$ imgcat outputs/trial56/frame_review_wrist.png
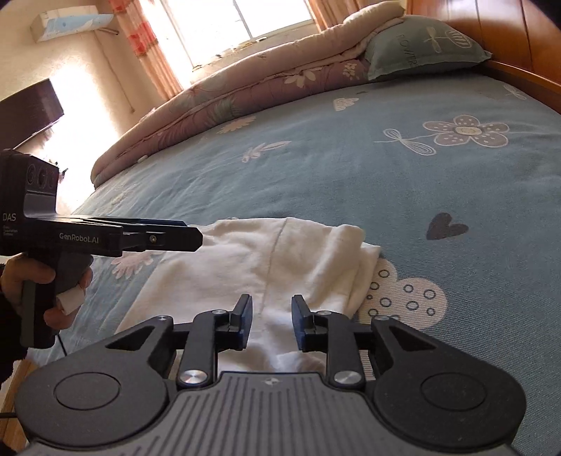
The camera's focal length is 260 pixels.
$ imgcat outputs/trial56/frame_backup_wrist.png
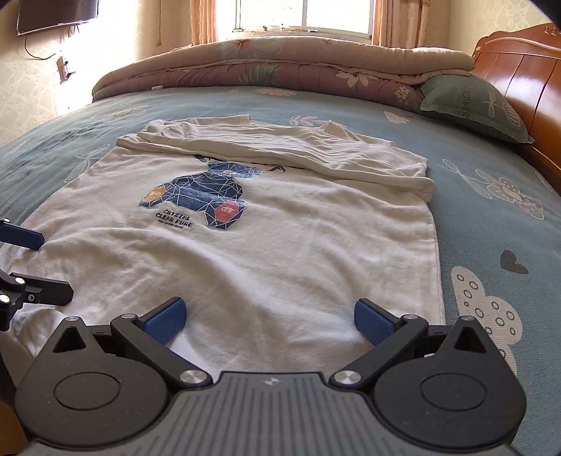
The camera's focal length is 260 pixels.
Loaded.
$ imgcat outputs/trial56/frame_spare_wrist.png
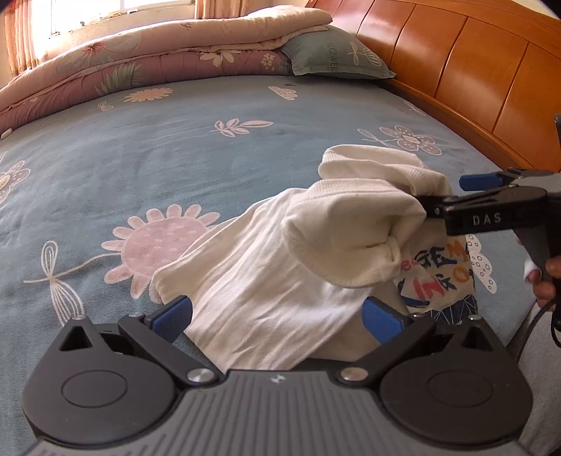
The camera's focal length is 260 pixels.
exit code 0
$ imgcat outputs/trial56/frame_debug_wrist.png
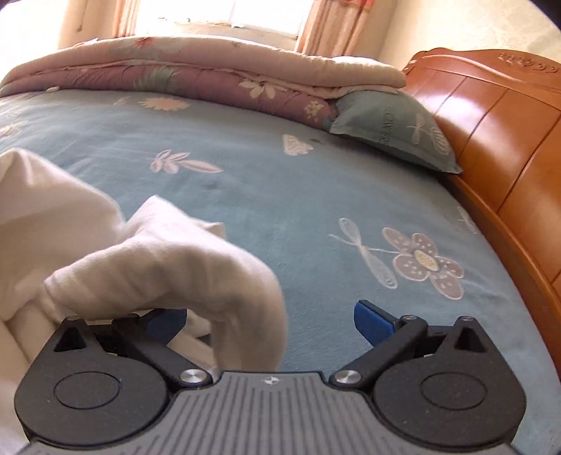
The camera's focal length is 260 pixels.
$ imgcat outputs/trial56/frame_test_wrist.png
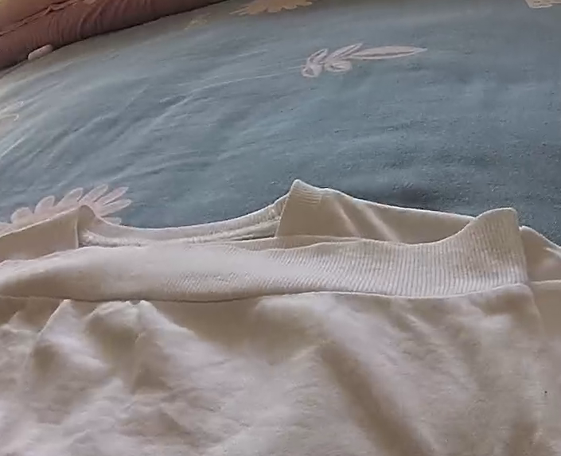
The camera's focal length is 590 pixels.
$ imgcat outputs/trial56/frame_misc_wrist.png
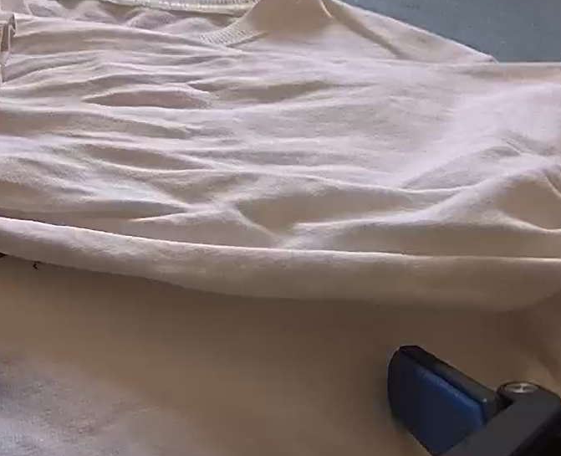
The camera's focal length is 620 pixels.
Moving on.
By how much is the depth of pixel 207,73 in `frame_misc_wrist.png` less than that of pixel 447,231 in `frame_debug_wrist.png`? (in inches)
8.7 inches
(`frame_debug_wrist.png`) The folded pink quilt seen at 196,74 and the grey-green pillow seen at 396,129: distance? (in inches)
25.0 inches
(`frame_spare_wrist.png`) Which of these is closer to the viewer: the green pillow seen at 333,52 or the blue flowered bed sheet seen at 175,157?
the blue flowered bed sheet
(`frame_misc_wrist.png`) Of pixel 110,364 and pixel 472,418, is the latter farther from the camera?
no
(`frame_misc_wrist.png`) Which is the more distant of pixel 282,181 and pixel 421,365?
pixel 282,181
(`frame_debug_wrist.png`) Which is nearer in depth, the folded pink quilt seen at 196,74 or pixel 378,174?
pixel 378,174
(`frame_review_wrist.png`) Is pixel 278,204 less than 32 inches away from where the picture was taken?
yes
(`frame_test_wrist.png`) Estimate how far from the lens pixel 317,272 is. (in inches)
9.2 inches
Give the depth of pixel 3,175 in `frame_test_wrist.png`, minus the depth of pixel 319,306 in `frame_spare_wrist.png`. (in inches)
13.9 inches
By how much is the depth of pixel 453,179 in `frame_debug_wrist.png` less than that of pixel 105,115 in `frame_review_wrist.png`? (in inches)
51.0 inches
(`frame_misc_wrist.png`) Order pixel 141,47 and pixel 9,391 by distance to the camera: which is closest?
pixel 9,391
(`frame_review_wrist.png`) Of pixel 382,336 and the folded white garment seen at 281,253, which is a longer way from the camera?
the folded white garment seen at 281,253
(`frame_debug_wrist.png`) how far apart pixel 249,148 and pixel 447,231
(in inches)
17.2 inches
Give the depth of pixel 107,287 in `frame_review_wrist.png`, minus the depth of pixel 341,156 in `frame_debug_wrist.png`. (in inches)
-8.8 inches
